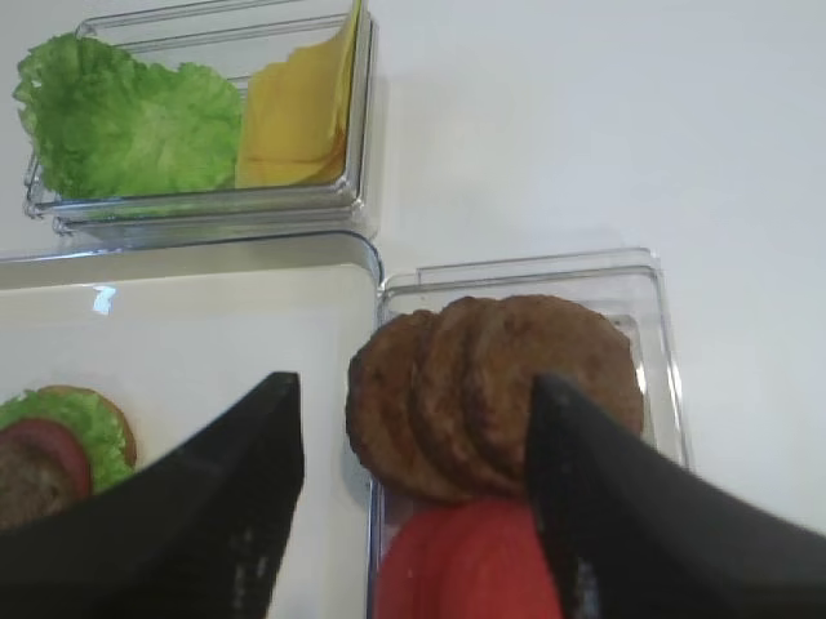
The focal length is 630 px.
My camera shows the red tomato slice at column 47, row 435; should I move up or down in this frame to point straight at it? down
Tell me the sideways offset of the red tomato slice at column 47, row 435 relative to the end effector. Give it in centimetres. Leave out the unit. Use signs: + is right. -19.5
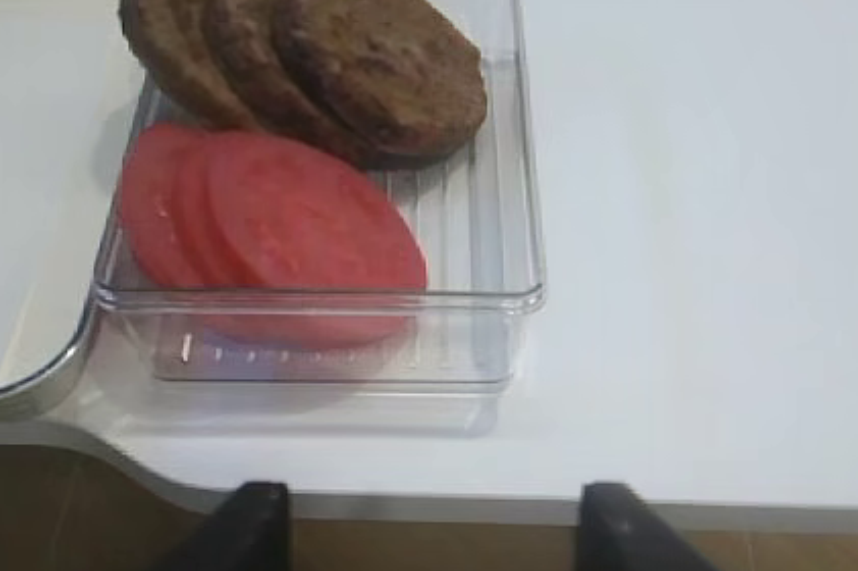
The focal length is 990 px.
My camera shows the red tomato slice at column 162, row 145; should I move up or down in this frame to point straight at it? up
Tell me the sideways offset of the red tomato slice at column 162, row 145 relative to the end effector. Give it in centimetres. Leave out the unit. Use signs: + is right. -8.7
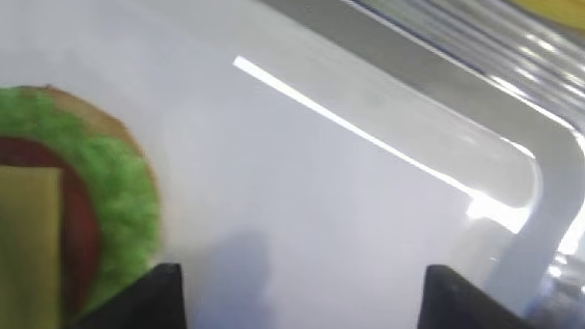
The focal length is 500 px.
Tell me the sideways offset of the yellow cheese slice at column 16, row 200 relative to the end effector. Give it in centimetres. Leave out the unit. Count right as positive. -9.6
